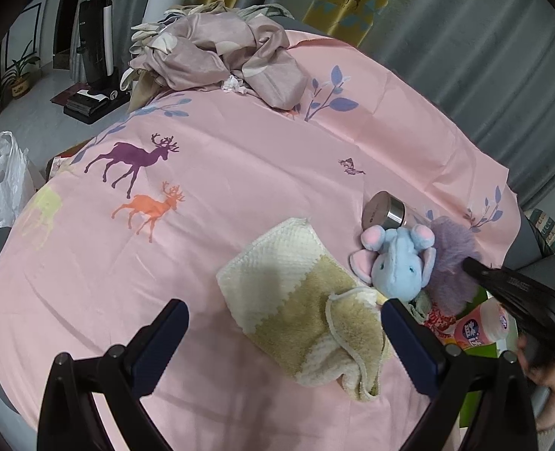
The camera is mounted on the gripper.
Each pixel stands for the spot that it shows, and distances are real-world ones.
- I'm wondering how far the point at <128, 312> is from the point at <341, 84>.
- 55.3 centimeters
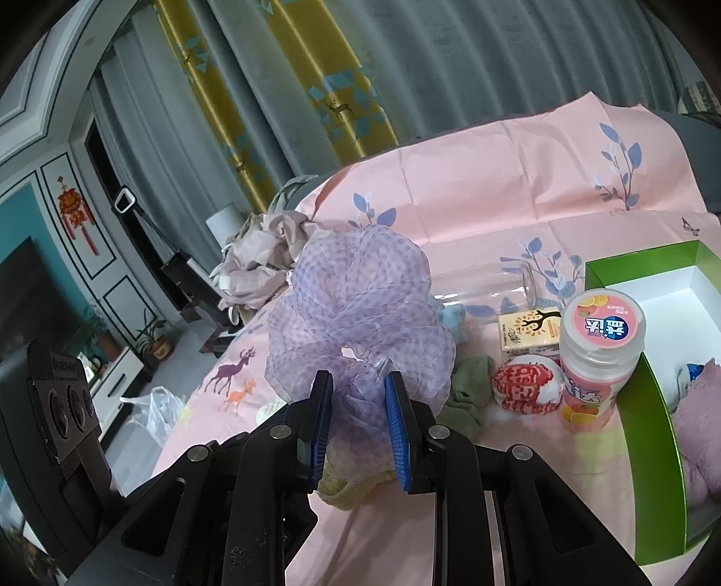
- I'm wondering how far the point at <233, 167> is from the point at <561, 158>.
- 125.7 centimeters
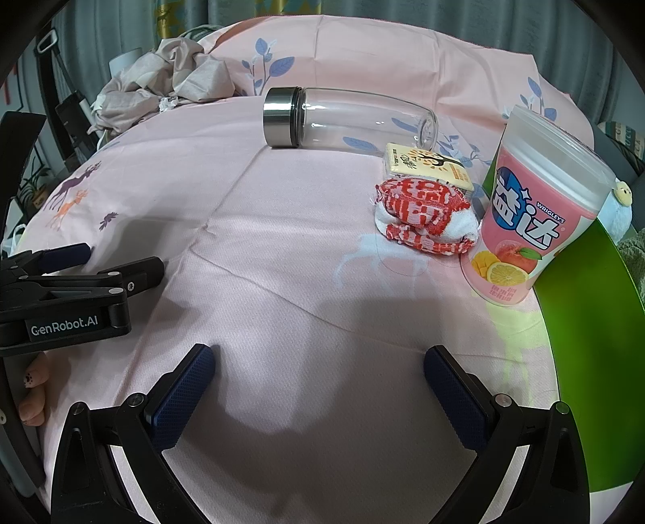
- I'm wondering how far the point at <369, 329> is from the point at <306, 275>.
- 4.5 centimeters
